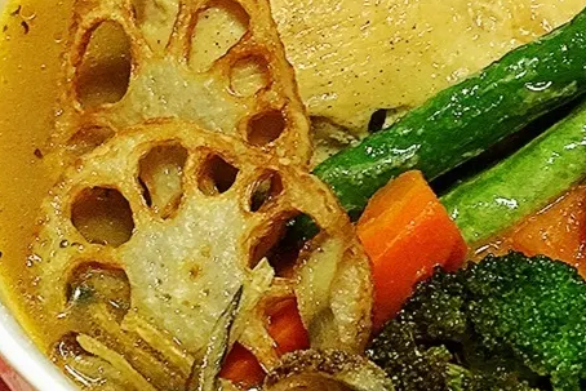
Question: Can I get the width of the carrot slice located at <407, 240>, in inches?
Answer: 0.7

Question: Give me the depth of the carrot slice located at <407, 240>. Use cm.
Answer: 32.5

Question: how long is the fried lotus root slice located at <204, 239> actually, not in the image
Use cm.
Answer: 5.5

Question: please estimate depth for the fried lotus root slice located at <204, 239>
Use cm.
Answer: 31.9

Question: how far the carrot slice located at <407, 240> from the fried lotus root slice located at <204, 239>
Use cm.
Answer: 3.4

